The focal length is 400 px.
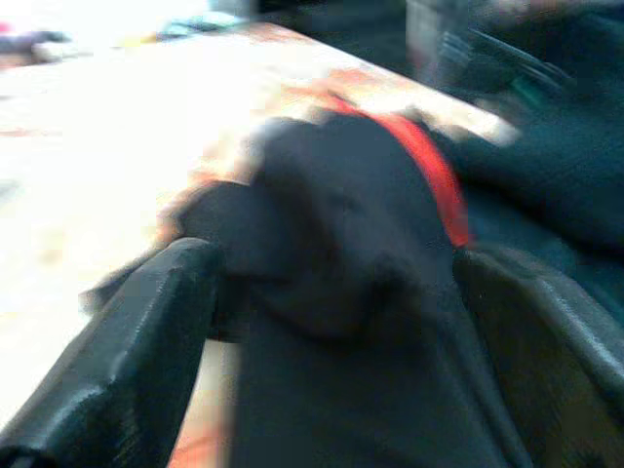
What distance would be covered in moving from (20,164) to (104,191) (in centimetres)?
11.5

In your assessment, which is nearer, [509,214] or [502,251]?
[502,251]

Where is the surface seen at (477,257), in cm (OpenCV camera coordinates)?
(3.8, 0.5, 9.0)

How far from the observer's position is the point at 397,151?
0.166 m

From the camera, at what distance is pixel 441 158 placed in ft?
0.614

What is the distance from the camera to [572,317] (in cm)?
6.2

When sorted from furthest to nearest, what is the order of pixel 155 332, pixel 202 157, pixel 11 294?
pixel 202 157 > pixel 11 294 > pixel 155 332

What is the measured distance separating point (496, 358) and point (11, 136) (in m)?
0.500

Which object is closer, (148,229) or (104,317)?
(104,317)

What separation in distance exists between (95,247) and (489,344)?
0.258 meters

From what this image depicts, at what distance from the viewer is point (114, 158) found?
35.6cm

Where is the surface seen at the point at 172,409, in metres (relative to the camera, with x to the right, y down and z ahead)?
(-0.025, 0.030, 0.069)

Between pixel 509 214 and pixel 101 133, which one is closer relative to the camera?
pixel 509 214

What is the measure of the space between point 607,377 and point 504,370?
2.3cm

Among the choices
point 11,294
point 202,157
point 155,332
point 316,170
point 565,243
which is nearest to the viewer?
point 155,332

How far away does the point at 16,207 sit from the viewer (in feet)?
0.998

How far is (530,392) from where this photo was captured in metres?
0.068

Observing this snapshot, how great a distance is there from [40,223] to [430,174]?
0.907 feet

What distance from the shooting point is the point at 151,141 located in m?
0.378

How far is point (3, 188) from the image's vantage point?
1.073 ft

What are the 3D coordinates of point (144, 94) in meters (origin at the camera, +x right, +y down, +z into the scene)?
(-0.209, -0.176, 0.483)

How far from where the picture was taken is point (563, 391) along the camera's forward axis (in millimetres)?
61

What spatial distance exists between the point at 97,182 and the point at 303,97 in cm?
23.5
